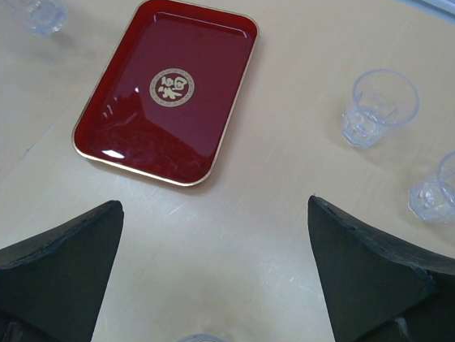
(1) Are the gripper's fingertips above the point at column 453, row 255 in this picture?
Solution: Yes.
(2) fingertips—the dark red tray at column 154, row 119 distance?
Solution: From the fingertips, the distance to the dark red tray at column 154, row 119 comes to 25.4cm.
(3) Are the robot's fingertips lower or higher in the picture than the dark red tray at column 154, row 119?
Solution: In the picture, the robot's fingertips appear lower than the dark red tray at column 154, row 119.
